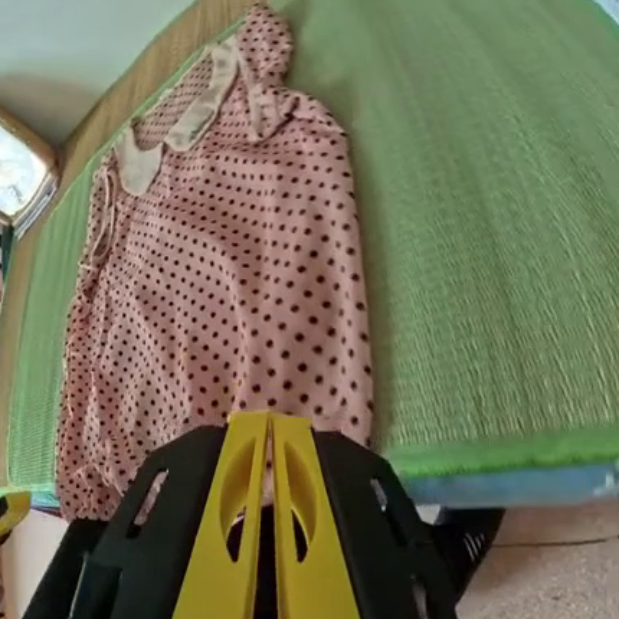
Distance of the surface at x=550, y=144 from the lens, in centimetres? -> Its depth is about 31 cm.
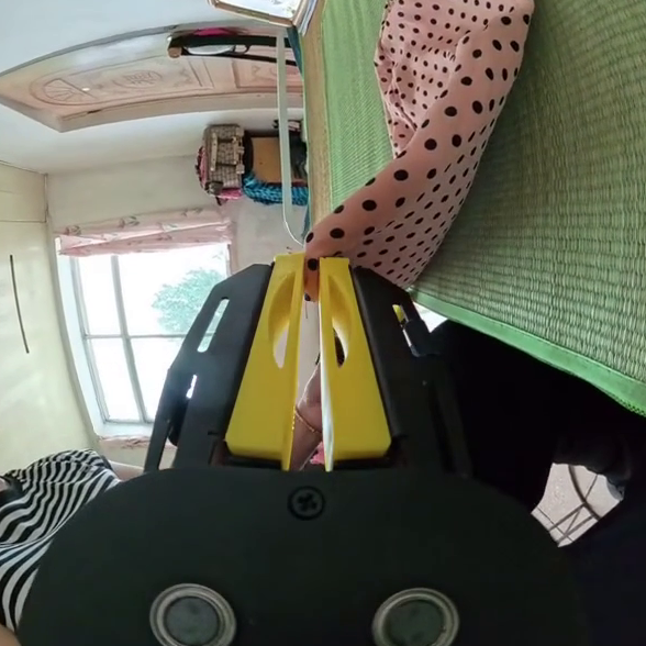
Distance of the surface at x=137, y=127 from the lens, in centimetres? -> Its depth is about 214 cm.
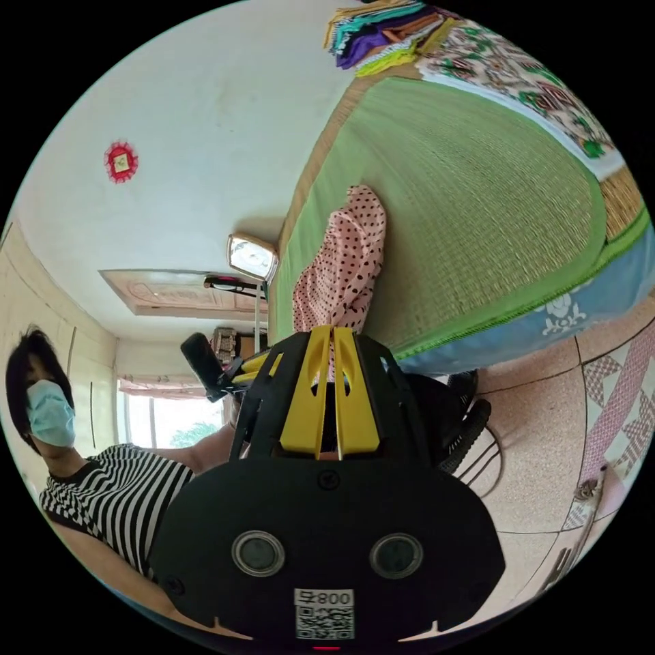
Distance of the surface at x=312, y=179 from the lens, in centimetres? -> Its depth is about 77 cm.
